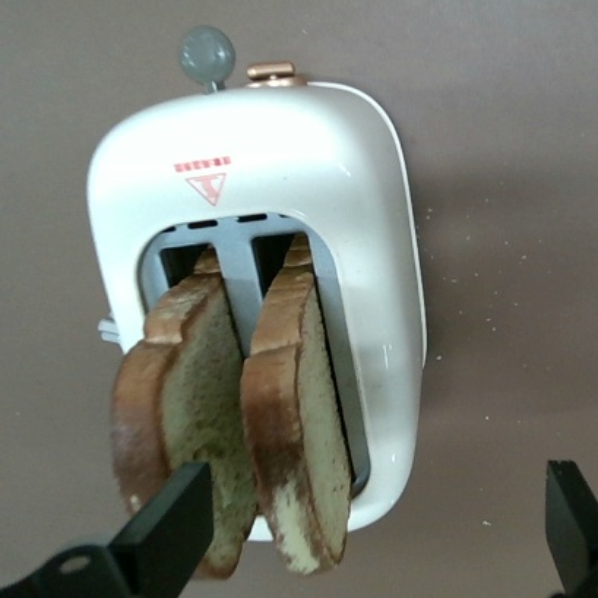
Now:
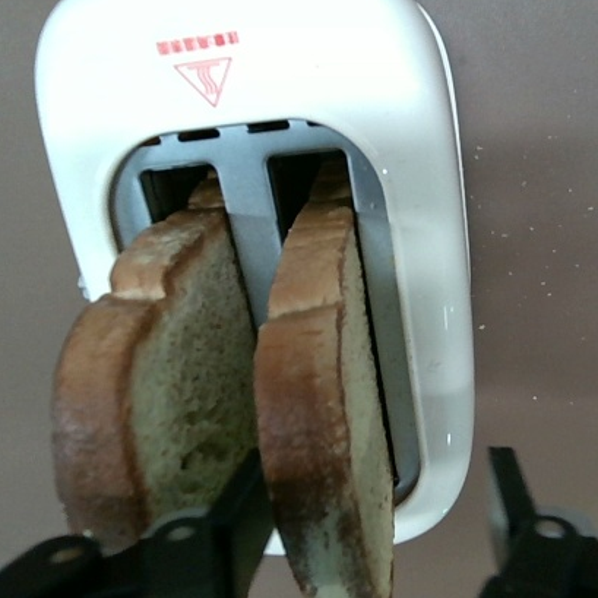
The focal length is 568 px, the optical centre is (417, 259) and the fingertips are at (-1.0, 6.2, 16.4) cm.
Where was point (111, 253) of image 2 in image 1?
[139, 309]
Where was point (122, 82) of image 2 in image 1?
[149, 191]
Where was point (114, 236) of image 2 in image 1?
[141, 296]
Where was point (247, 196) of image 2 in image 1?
[237, 266]
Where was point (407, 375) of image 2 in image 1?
[357, 394]
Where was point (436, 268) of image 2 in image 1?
[376, 316]
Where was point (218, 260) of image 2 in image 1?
[217, 313]
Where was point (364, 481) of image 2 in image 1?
[316, 466]
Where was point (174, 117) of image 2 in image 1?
[186, 213]
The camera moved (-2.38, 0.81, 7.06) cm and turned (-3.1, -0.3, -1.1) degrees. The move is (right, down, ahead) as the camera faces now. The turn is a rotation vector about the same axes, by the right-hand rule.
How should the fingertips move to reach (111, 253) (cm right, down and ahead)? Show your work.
In image 1: (139, 309)
Lens distortion: small
Corrected for the turn = (139, 309) rotated by (3.1, 0.3, 1.1) degrees = (143, 273)
Disparity in x = 143 - 111 = 32 px
Pixels from centre = 143 - 417 = -274 px
Depth = (focal length × move right - pixels from centre × move ahead) / disparity = (568 × (-2.38) - (-274) × 7.06) / 32 = (-1351.84 - (-1934.44)) / 32 = 582.6 / 32 = 18.2 cm
Right of the camera = (x - centre x) × depth / focal length = (111 - 417) × 18.2 / 568 = -9.8 cm
Down from the camera = (y - centre y) × depth / focal length = (253 - 259) × 18.2 / 568 = -0.2 cm
Offset = (right, down, depth) - fingertips = (-9.8, -0.2, 18.2) - (-1.0, 6.2, 16.4) = (-8.8, -6.4, 1.8) cm
Between the fingers? no
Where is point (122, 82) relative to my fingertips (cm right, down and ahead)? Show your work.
In image 1: (149, 191)
Lens distortion: small
Corrected for the turn = (149, 191) rotated by (3.1, 0.3, 1.1) degrees = (152, 155)
Disparity in y = 155 - 82 = 73 px
Pixels from centre = 155 - 259 = -104 px
Depth = (focal length × move down - pixels from centre × move ahead) / disparity = (568 × 0.81 - (-104) × 7.06) / 73 = (460.08 - (-734.24)) / 73 = 1194.32 / 73 = 16.4 cm
Right of the camera = (x - centre x) × depth / focal length = (122 - 417) × 16.4 / 568 = -8.5 cm
Down from the camera = (y - centre y) × depth / focal length = (82 - 259) × 16.4 / 568 = -5.1 cm
Offset = (right, down, depth) - fingertips = (-8.5, -5.1, 16.4) - (-1.0, 6.2, 16.4) = (-7.5, -11.3, 0.0) cm
Between the fingers? no
